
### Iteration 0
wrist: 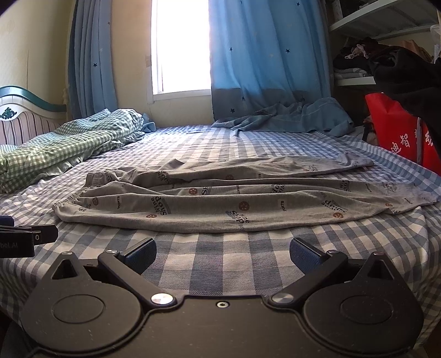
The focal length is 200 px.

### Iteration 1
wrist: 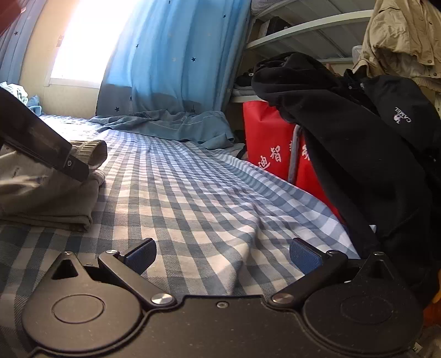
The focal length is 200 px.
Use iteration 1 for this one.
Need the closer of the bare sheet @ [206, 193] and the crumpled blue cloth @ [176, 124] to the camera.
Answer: the bare sheet
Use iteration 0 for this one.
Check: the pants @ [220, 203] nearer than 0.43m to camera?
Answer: yes

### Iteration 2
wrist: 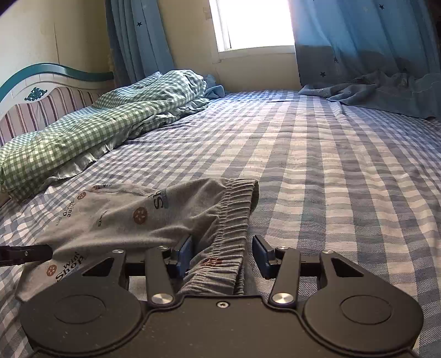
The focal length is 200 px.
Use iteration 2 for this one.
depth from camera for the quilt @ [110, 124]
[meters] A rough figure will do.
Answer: 0.53m
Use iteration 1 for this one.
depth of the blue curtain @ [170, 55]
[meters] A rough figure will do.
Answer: 1.24m
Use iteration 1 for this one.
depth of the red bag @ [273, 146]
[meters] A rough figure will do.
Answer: 0.55m
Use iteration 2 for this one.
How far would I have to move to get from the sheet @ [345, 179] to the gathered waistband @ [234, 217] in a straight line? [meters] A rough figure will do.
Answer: 0.20m
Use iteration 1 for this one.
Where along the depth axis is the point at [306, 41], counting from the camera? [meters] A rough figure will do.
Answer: 0.97m
